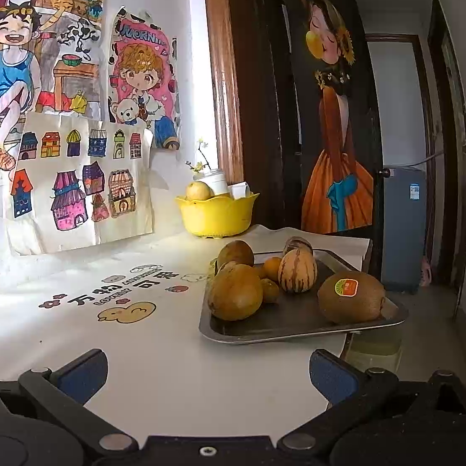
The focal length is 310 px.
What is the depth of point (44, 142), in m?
0.468
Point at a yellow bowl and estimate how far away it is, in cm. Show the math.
Pixel: (222, 215)
Endpoints: (182, 218), (251, 214)
Span in pixels = √((251 − 182)² + (218 − 214)²) = 69 px
Real span ≈ 16.7 cm
Depth = focal length × real span ÷ span in pixels = 310 × 16.7 ÷ 69 = 75.0 cm
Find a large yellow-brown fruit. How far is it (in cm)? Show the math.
Pixel: (236, 289)
Endpoints: (235, 263), (235, 320)
Span in pixels = 320 − 263 = 57 px
Real span ≈ 5.7 cm
Depth = focal length × real span ÷ span in pixels = 310 × 5.7 ÷ 57 = 31.0 cm
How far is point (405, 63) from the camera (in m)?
1.728
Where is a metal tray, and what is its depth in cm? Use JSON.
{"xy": [296, 315], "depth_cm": 31.5}
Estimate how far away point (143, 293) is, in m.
0.418
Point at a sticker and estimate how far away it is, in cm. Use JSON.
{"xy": [345, 287], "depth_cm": 25.9}
